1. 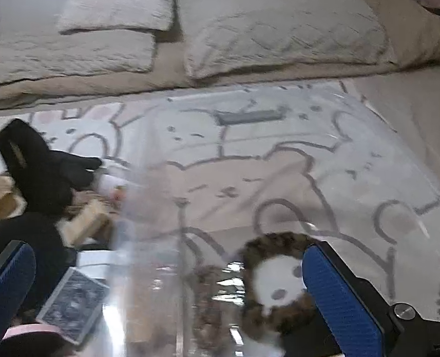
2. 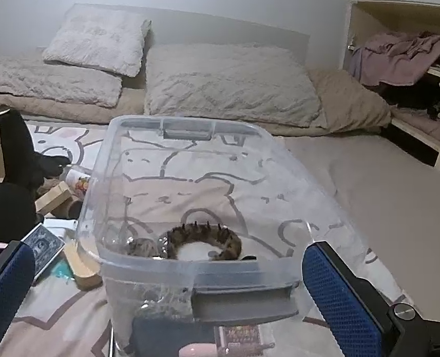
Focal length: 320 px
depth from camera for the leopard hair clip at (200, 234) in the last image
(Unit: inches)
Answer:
22.3 in.
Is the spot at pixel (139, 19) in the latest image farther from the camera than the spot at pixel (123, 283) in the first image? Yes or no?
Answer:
Yes.
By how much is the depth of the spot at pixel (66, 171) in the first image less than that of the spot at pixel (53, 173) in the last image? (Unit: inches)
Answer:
3.6 in.
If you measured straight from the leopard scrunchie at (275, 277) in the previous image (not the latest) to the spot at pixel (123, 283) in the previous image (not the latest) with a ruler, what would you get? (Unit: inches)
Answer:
7.8 in.
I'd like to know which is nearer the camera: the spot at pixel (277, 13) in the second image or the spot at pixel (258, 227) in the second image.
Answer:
The spot at pixel (258, 227) in the second image.
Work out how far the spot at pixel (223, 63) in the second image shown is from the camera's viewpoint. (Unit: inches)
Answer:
46.6 in.
